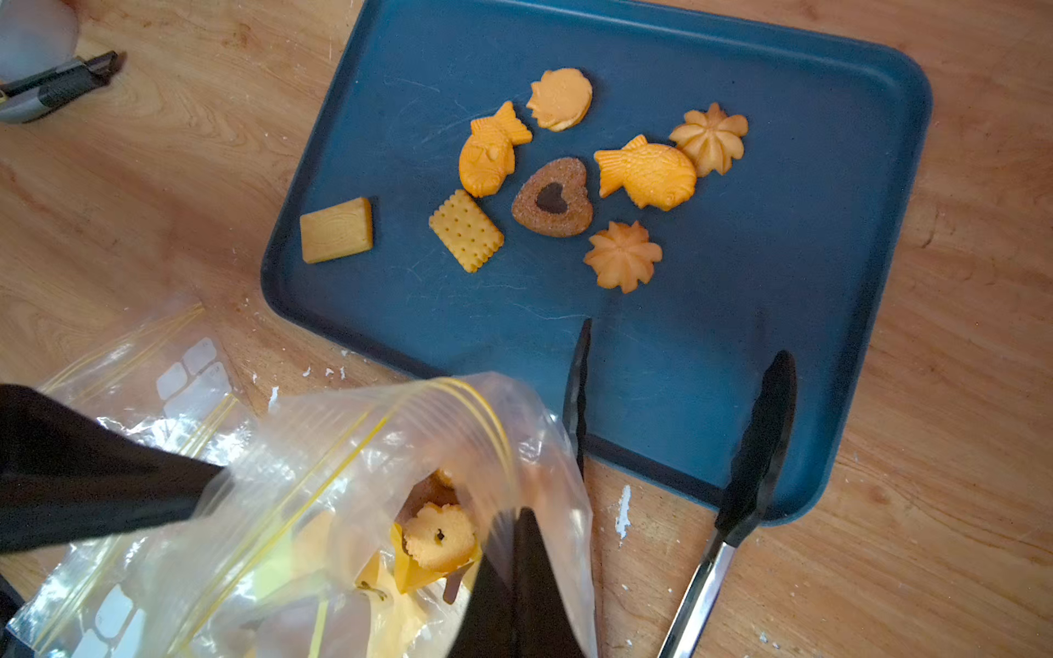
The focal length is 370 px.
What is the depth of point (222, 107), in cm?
32.1
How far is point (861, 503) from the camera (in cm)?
20.2
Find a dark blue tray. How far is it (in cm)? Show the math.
Position in the image: (741, 296)
Opposite edges: (313, 129), (880, 303)
Size in the image = √((880 − 313)² + (303 − 129)²) = 593 px
True size ≈ 39.0 cm
Depth = focal length × true size / size in the image = 370 × 39.0 / 593 = 24.3 cm
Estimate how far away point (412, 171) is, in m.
0.272
